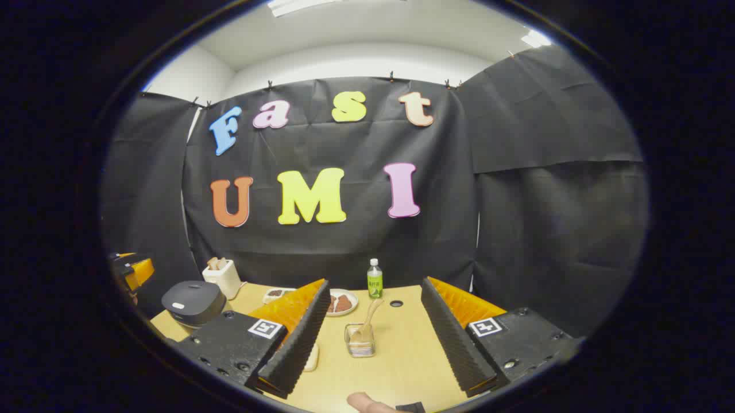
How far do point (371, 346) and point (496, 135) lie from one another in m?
1.159

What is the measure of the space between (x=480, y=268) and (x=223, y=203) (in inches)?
62.11

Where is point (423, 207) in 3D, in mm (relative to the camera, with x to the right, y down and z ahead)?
(290, -19, 959)

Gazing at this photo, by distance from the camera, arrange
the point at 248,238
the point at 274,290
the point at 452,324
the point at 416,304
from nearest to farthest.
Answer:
the point at 452,324
the point at 416,304
the point at 274,290
the point at 248,238

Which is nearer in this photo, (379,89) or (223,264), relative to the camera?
(223,264)

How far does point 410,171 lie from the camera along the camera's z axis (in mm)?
943

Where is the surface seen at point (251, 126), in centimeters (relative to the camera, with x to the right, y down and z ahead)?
(-73.5, -59.2, 85.4)

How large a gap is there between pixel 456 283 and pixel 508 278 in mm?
351

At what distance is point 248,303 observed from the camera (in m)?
0.601

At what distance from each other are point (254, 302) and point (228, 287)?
14.8cm

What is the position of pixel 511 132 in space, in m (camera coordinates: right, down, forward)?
(0.709, -0.445, 0.634)

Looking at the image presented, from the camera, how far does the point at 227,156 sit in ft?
2.729

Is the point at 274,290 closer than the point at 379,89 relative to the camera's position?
Yes

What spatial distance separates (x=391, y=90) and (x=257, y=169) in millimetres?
1003

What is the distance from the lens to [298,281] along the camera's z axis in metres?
0.886

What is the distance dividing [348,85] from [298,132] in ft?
1.649

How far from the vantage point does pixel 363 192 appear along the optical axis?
944mm

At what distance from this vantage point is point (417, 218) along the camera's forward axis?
0.954 meters

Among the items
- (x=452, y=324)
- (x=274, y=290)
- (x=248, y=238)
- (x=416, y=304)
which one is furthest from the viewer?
(x=248, y=238)

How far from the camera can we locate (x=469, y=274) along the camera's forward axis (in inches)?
37.79

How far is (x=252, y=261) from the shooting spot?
2.813 feet

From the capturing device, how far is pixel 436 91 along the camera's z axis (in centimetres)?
96.7

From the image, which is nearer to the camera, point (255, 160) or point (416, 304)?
point (416, 304)
